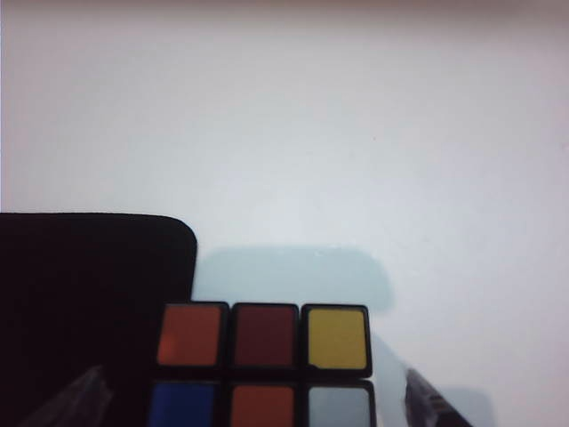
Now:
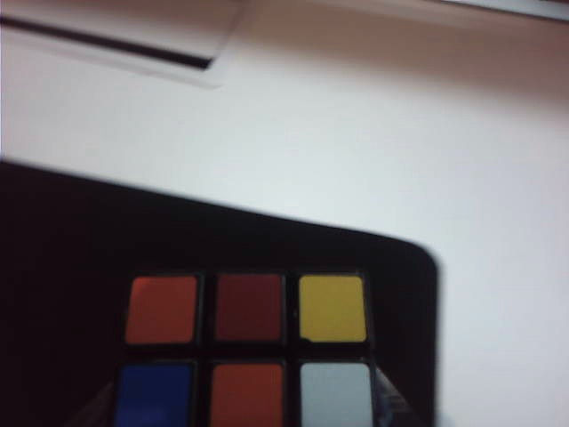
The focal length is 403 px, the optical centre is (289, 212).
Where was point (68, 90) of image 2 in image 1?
out of view
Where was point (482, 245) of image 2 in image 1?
[211, 195]
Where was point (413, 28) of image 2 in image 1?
out of view
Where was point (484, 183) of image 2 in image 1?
[216, 119]
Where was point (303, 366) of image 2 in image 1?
moved
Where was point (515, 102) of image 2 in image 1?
[256, 14]
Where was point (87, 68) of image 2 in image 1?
out of view
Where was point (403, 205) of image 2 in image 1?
[114, 166]
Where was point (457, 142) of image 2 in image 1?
[186, 74]
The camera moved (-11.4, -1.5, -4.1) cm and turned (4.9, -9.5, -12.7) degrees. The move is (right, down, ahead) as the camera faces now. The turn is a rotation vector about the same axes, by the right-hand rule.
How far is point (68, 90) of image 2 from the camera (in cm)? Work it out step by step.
In image 1: out of view, so can't triangulate
Depth: about 29.9 cm
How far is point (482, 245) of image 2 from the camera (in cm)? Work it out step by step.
In image 1: (211, 195)
Lens distortion: small
Without the rotation = (211, 195) rotated by (-4.9, 9.5, 12.7) degrees = (280, 220)
Disparity in x = 280 - 482 = -202 px
Pixels from centre = 280 - 289 = -9 px
Depth = (focal length * move right - pixels from centre * move ahead) / disparity = (403 * (-11.4) - (-9) * (-4.1)) / (-202) = (-4594.2 - 36.9) / (-202) = -4631.1 / (-202) = 22.9 cm
